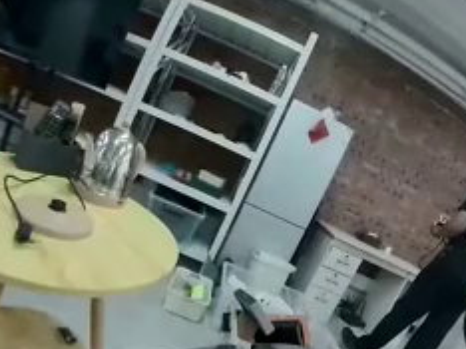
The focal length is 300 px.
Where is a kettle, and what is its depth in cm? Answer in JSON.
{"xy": [112, 162], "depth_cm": 71.4}
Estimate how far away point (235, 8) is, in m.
2.55
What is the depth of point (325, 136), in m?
2.16
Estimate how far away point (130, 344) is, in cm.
125.8
